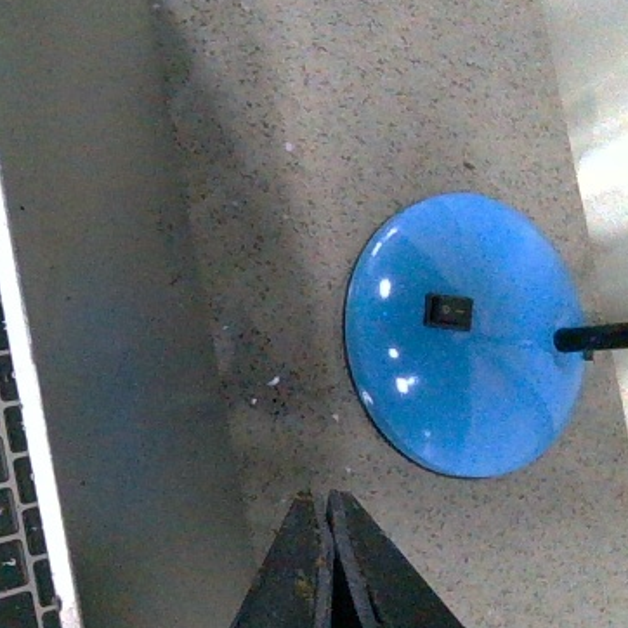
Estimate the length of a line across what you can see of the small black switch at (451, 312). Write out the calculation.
True size ≈ 2.1 cm
Endpoints: (425, 312), (472, 312)
Apparent size = 472 − 425 = 47 px
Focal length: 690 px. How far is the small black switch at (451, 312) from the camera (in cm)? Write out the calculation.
Distance from the camera = focal length × true size / apparent size = 690 × 2.1 / 47 = 30.8 cm
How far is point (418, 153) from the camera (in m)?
0.35
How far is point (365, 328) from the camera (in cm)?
31.0
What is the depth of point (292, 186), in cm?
31.6
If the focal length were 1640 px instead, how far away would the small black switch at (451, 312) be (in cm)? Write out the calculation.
Distance from the camera = focal length × true size / apparent size = 1640 × 2.1 / 47 = 73.3 cm
